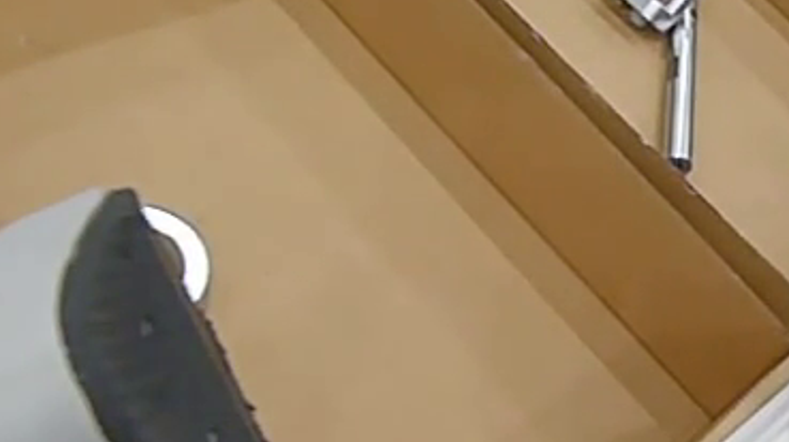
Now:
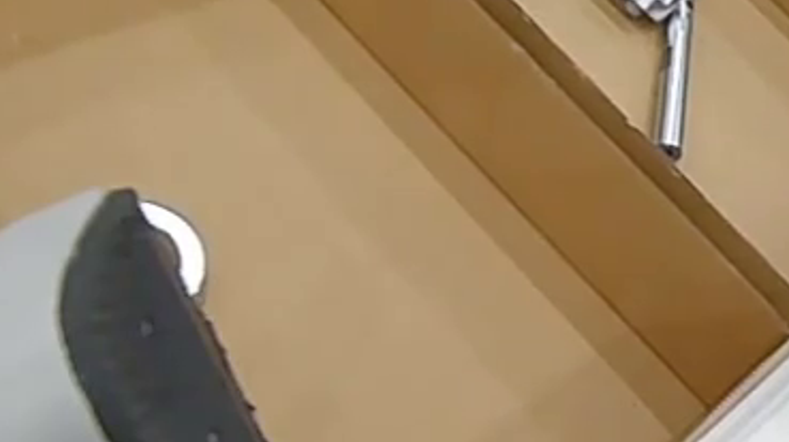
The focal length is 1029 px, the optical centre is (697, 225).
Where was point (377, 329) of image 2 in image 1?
[381, 333]
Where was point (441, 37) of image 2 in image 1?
[445, 41]
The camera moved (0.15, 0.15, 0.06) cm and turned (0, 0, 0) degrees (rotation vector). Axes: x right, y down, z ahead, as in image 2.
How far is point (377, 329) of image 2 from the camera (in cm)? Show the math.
Match in image 1: (381, 333)
Lens distortion: small
With the camera's turn undone = (381, 333) rotated by (0, 0, 0) degrees = (381, 333)
Parallax in x = 381 − 377 = 4 px, too small to triangulate
Depth by eye ≈ 36.3 cm
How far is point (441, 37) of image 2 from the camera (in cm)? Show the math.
Match in image 1: (445, 41)
Lens distortion: small
With the camera's turn undone = (445, 41) rotated by (0, 0, 0) degrees = (445, 41)
Parallax in x = 445 − 441 = 4 px, too small to triangulate
Depth by eye ≈ 40.5 cm
